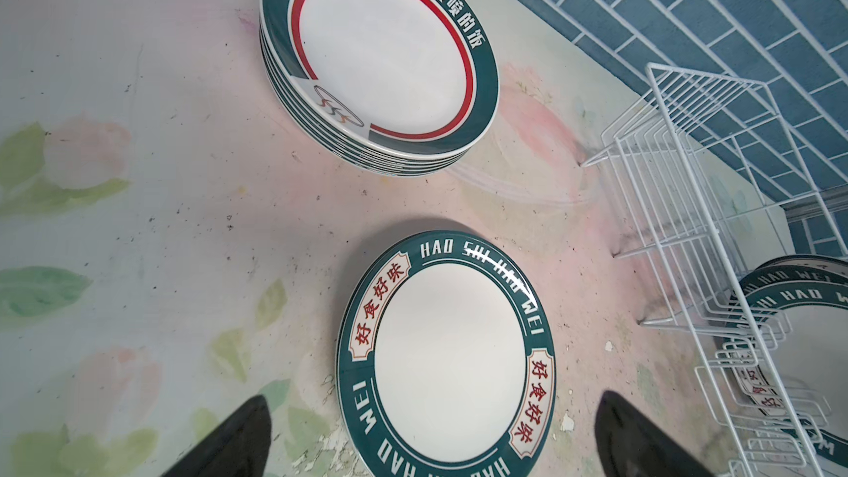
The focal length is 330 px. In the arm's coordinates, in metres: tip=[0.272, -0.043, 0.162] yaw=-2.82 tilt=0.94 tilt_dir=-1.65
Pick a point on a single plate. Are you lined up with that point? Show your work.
Single plate: pixel (446, 354)
Going straight down, the gripper lands at: (318, 378)
Gap right in the image: about 0.097 m
Gap up in the image: about 0.013 m
Image right, in the arm's axes = (cos(yaw), sin(yaw)) = (cos(-2.82), sin(-2.82)) = (-0.949, -0.316)
Image up, in the arm's axes = (-sin(yaw), cos(yaw)) = (0.316, -0.949)
Move = gap right * image right + gap up * image up = 0.097 * (-0.949, -0.316) + 0.013 * (0.316, -0.949) = (-0.088, -0.043) m
Target = tip + move = (0.272, -0.043) + (-0.088, -0.043) = (0.184, -0.086) m
Length of the move = sqrt((-0.088)^2 + (-0.043)^2) = 0.098 m
Lined up (within 0.02 m)? 0.098 >= 0.02, so no
